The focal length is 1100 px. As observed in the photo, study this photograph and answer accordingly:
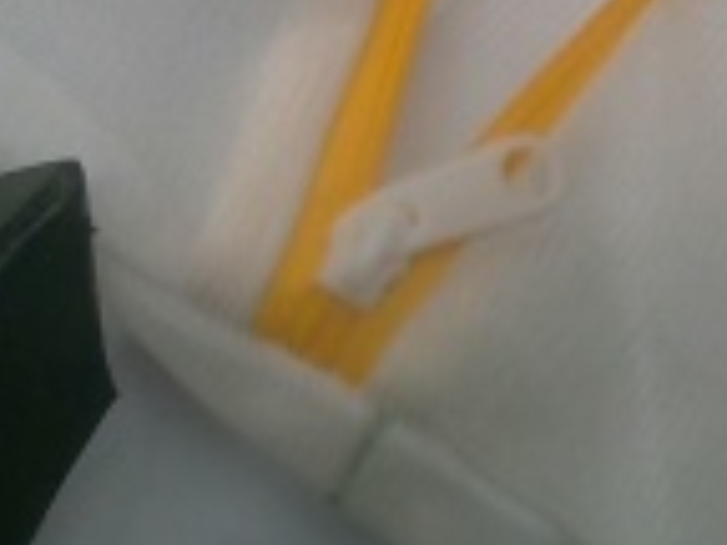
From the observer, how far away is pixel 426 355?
11.6 cm

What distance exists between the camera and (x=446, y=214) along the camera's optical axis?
0.117 m

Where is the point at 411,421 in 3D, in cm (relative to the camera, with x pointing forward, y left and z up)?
(11.4, -0.5, -1.5)

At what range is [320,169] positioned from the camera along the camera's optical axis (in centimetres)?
11.6

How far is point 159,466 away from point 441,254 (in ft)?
0.123

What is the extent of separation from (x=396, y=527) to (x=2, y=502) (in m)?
0.038

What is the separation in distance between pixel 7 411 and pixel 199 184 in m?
0.037

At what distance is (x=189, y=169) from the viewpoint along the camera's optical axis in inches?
4.43

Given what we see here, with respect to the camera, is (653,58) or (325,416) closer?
(325,416)

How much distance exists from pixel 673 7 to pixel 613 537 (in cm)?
6.4

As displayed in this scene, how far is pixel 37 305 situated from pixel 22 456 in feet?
0.036

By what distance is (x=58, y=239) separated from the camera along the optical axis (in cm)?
8.8

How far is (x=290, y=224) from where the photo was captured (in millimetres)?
114

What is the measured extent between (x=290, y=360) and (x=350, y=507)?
1.5 centimetres

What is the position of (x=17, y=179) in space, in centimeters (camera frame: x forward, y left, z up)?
(9.1, 2.8, 0.8)

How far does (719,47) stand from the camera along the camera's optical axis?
0.133 metres

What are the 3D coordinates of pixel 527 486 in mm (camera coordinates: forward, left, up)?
(115, -17, -22)

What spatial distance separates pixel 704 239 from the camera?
12.4cm

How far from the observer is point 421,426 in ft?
0.375
